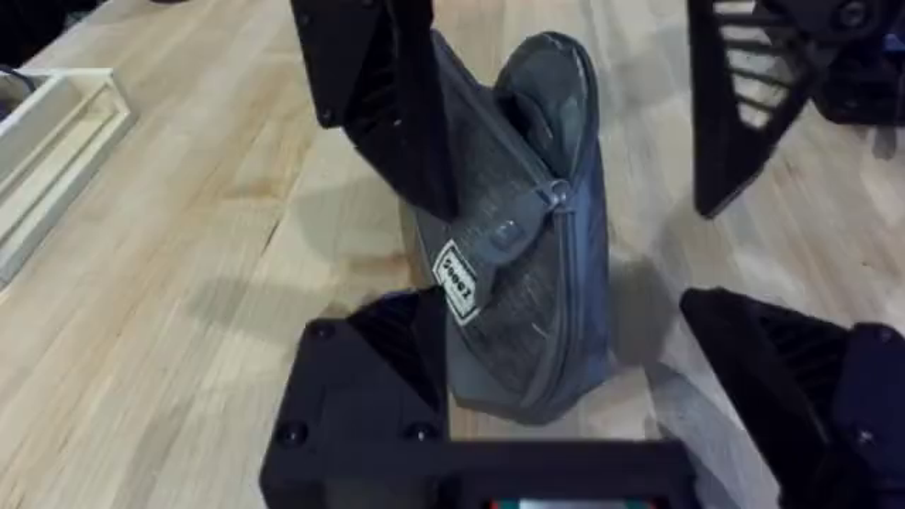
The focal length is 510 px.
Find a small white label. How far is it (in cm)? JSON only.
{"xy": [454, 273], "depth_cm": 22.6}
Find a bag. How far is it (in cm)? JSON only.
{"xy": [514, 259], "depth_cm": 19.9}
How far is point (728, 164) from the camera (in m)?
0.154
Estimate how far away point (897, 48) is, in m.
0.397
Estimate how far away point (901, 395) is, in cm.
13.4
